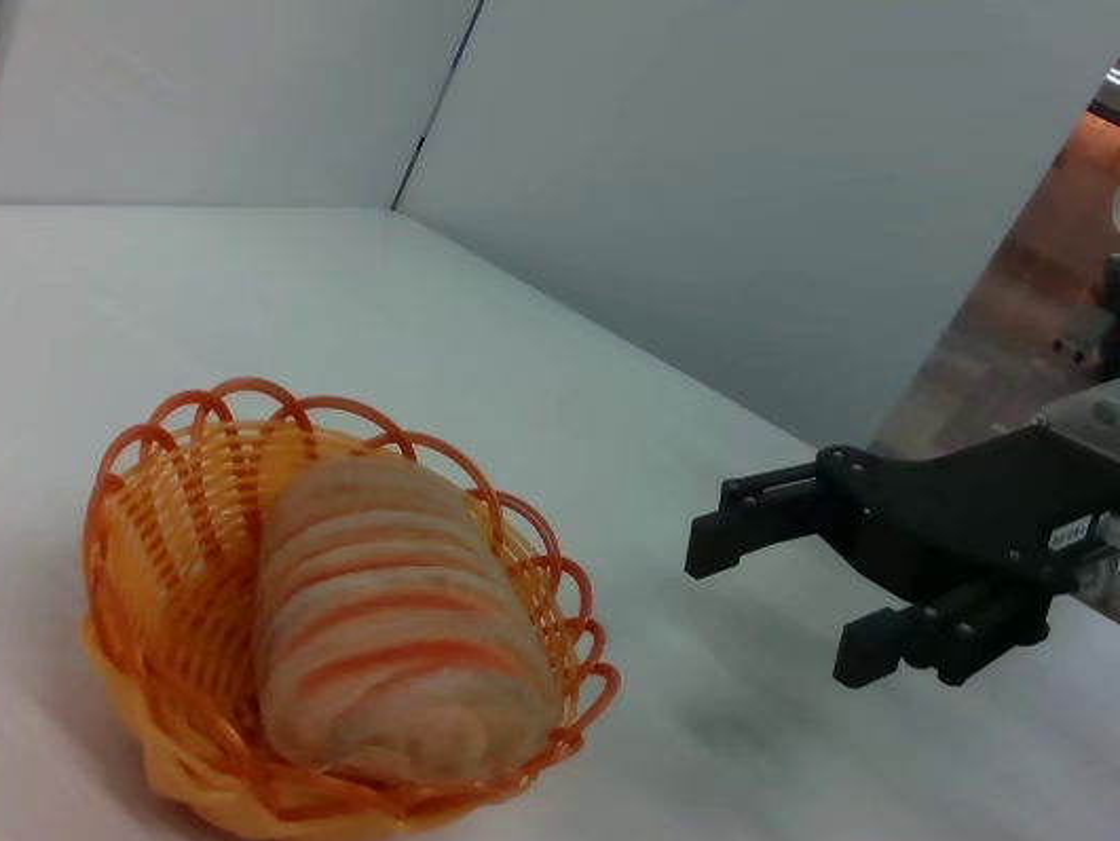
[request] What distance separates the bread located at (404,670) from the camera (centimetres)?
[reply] The camera is 27.9 centimetres from the bread located at (404,670).
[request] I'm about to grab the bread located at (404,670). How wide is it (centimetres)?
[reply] About 6.5 centimetres across.
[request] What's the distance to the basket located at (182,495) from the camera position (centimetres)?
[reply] It's about 33.6 centimetres away.
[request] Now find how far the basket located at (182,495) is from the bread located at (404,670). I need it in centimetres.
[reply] Around 9.1 centimetres.
